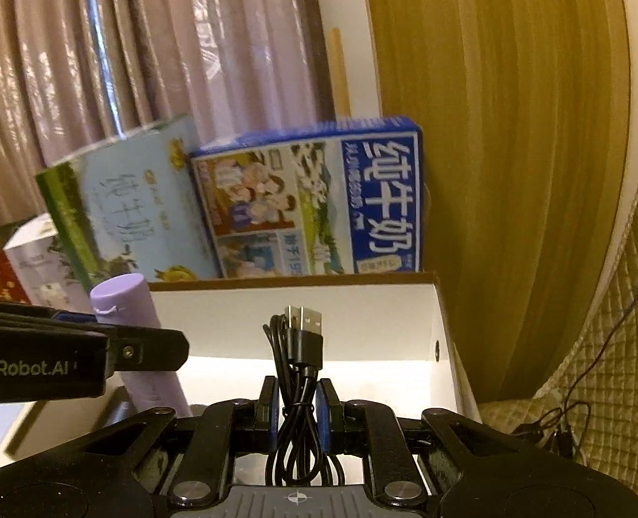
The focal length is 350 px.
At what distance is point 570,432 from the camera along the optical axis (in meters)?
0.465

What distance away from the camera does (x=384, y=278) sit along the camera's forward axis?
32.7cm

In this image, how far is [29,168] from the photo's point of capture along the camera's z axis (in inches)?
46.31

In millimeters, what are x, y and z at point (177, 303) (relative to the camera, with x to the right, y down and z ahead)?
(-158, 48, 379)

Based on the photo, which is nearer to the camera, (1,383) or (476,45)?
(1,383)

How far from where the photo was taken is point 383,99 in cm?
46.1

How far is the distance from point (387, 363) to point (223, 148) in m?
0.316

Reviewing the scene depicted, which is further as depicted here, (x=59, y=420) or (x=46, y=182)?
(x=46, y=182)

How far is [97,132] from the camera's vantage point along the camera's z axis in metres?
1.184

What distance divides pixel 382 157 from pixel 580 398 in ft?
2.007

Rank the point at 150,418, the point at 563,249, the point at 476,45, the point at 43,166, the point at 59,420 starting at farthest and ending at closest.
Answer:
the point at 43,166 → the point at 563,249 → the point at 476,45 → the point at 59,420 → the point at 150,418

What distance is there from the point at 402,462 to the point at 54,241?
529 millimetres

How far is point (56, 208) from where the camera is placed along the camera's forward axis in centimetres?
38.5

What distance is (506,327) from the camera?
675 mm

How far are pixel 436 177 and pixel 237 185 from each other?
0.291 m

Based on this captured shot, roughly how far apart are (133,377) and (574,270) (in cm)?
77.8

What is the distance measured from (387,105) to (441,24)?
153 millimetres

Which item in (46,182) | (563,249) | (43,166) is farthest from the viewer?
(43,166)

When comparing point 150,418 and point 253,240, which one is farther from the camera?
point 253,240

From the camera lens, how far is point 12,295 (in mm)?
462

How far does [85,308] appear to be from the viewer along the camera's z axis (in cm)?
47.5

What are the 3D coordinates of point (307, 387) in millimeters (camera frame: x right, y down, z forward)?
(-4, 47, 127)

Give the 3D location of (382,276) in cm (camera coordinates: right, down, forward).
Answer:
(5.8, 1.6, 32.7)
